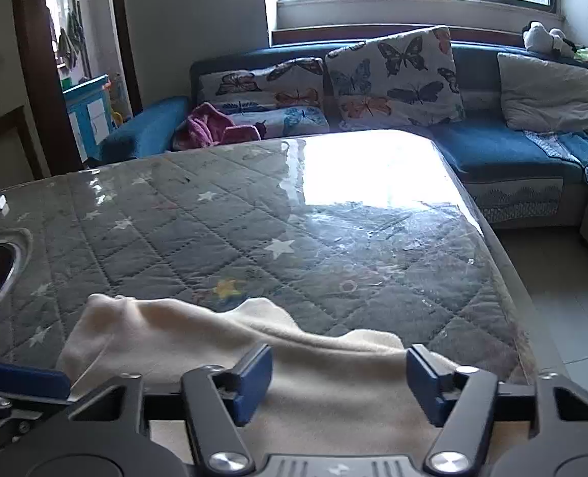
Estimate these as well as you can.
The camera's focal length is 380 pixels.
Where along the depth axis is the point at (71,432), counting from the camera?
~5.8cm
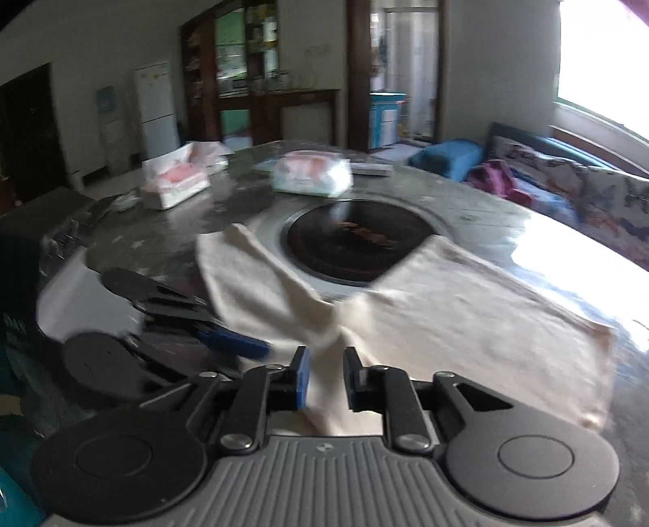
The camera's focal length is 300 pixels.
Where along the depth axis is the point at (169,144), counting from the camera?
~351.5cm
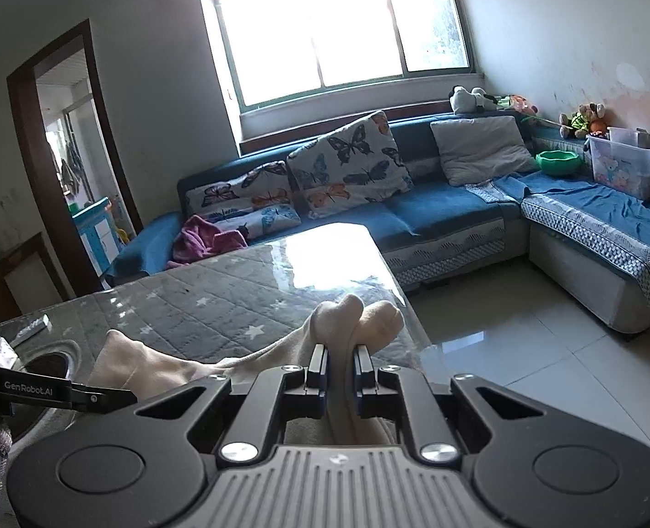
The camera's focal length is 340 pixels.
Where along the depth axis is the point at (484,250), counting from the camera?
~142.5cm
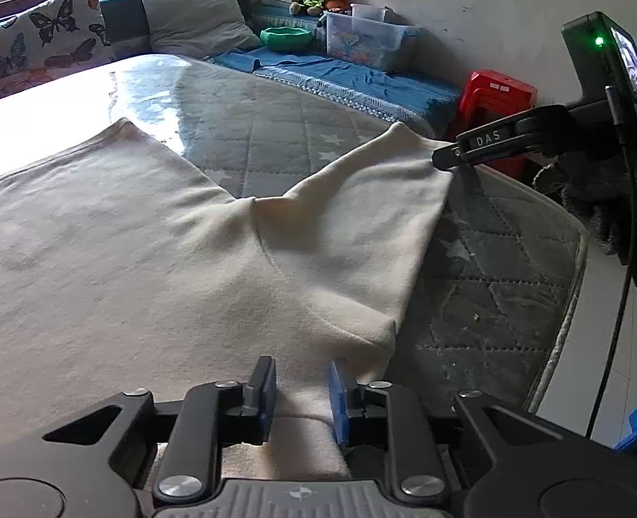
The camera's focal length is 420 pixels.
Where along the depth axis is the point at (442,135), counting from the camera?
~153.2cm
